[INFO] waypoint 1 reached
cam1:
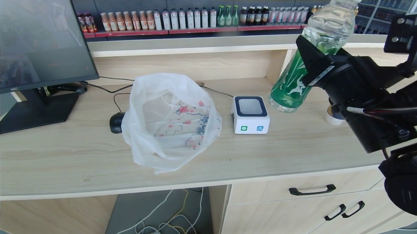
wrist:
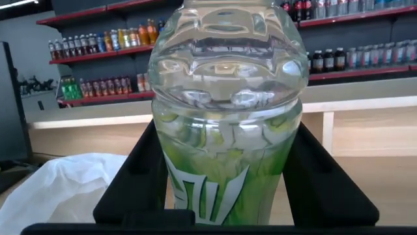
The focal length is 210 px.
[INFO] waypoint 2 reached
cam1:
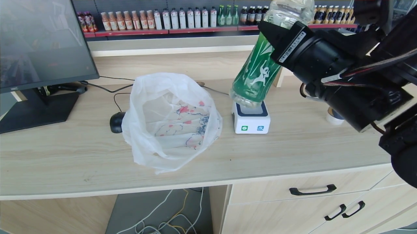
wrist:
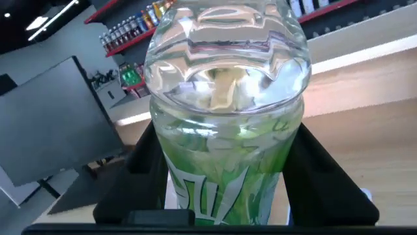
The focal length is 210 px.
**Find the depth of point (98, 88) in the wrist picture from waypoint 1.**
1918 mm

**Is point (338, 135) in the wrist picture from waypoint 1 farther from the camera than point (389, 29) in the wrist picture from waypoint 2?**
yep

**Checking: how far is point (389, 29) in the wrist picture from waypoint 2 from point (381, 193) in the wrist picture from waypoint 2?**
258 mm

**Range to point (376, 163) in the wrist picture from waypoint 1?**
475 mm

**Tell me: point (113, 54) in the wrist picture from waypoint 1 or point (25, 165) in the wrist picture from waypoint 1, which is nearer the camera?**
point (25, 165) in the wrist picture from waypoint 1

